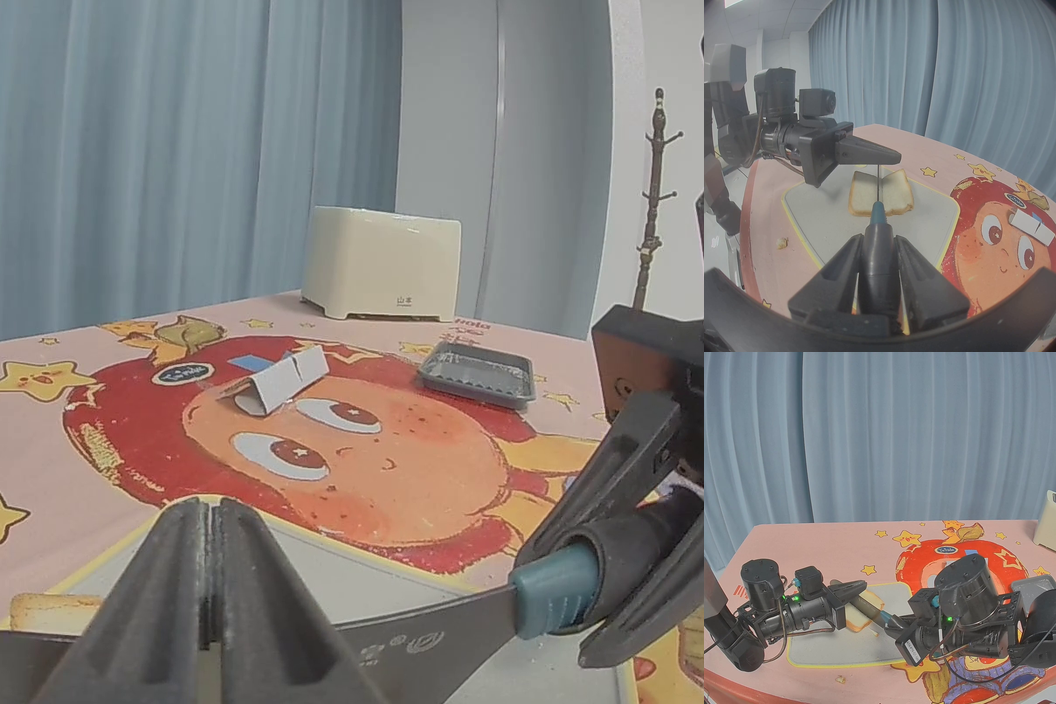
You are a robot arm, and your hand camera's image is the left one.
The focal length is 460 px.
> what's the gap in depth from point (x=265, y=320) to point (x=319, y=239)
0.101 metres, approximately.
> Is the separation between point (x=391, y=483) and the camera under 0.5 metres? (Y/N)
Y
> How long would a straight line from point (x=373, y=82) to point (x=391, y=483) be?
Around 2.385 metres, point to point.
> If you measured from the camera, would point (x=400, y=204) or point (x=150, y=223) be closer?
That's point (x=150, y=223).
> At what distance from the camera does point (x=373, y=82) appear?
I'd say 2.163 metres.
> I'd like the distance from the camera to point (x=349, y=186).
Looks like 2.100 metres.
